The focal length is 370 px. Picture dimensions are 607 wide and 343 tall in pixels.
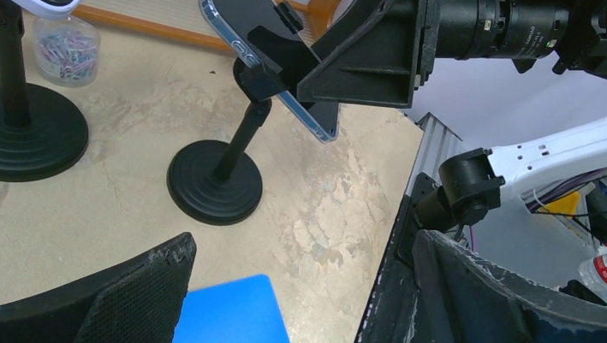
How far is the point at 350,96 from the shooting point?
25.7 centimetres

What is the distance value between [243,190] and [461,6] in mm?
303

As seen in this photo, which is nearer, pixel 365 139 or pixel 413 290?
pixel 413 290

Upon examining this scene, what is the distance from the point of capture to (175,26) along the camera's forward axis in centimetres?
56.6

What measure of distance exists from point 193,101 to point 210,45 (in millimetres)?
104

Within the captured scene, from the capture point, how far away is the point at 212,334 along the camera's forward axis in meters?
0.354

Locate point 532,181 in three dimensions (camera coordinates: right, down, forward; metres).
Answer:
(0.297, 0.013, 0.452)

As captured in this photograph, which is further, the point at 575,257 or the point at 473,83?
the point at 575,257

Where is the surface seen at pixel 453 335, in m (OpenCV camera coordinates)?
(0.048, 0.053, 0.114)

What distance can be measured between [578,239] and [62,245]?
3.246ft

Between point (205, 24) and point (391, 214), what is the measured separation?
423 millimetres

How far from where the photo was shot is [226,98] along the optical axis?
540 mm

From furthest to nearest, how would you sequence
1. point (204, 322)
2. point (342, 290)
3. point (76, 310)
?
1. point (342, 290)
2. point (204, 322)
3. point (76, 310)

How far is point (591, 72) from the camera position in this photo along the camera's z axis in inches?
10.95

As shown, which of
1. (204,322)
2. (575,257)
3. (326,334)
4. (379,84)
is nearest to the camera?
(379,84)

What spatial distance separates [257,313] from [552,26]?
37.1 centimetres

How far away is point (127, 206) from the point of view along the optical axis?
391mm

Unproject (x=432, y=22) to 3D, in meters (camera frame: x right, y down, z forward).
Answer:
(0.086, -0.099, 0.239)

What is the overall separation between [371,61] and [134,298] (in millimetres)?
201

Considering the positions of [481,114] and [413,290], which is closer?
[413,290]

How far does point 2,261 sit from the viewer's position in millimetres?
319

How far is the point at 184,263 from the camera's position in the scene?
0.460 feet

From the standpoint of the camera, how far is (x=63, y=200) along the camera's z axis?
36.6 centimetres
